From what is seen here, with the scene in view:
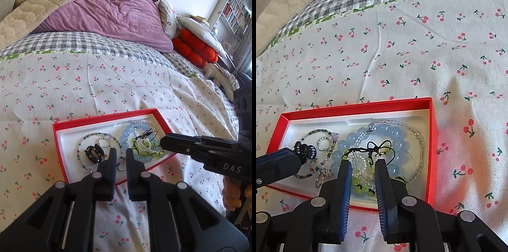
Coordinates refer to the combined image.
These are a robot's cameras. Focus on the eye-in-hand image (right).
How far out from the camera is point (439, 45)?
0.777 feet

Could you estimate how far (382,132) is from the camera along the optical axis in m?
0.166

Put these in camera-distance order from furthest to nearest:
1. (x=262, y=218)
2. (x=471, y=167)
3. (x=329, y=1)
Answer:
(x=329, y=1) > (x=471, y=167) > (x=262, y=218)

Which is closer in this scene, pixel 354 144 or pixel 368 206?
pixel 368 206

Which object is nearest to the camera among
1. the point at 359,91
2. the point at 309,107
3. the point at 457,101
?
the point at 457,101

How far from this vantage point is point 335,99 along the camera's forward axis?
0.257 meters

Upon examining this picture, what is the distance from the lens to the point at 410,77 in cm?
22.7

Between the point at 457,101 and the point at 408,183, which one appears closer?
the point at 408,183

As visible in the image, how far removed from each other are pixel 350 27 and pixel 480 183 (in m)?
0.309

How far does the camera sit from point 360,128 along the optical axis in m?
0.177

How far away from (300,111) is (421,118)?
131mm

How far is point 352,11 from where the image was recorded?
0.301 m

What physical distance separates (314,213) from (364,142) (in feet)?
0.327

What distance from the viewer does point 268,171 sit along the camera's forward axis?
126mm

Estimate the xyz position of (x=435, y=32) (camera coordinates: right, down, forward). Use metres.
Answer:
(0.082, -0.136, 0.251)

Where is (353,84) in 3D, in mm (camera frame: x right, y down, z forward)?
(-39, -57, 253)

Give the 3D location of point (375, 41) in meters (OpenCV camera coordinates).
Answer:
(-0.008, -0.138, 0.290)

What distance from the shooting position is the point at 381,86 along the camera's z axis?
0.238 m

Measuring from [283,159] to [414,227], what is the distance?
11.4 centimetres

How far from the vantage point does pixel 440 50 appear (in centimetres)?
22.2

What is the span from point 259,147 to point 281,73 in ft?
0.550

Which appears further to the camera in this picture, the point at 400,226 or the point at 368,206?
the point at 368,206

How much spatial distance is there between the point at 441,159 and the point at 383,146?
2.41 inches
